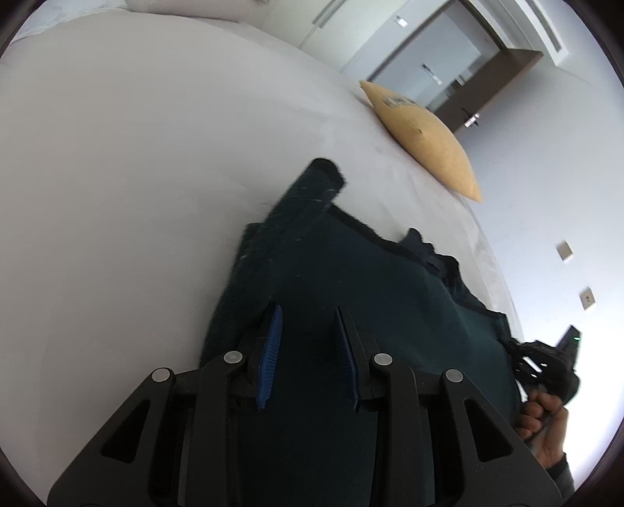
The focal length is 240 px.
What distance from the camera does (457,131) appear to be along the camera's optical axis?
1.766m

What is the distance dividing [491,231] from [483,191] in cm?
37.4

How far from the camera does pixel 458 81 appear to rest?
8.028 ft

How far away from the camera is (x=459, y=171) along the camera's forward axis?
0.467 m

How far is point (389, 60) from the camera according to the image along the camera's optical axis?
1.845 meters

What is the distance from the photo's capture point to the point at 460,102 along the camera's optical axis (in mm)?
1788

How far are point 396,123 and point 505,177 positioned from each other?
1.717 meters

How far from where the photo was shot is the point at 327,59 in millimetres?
1454

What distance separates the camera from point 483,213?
5.004 ft

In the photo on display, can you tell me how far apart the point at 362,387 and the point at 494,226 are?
1985mm

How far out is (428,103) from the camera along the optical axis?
288.8 cm

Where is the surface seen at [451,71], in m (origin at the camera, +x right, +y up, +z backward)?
(2.175, 2.711, -2.343)

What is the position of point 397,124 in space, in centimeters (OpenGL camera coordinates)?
(21.5, 30.1, -47.7)

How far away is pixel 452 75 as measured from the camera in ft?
7.876

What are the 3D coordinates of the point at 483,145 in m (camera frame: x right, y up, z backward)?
(1.636, 0.995, -1.621)

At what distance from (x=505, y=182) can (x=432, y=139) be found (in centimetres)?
168.5
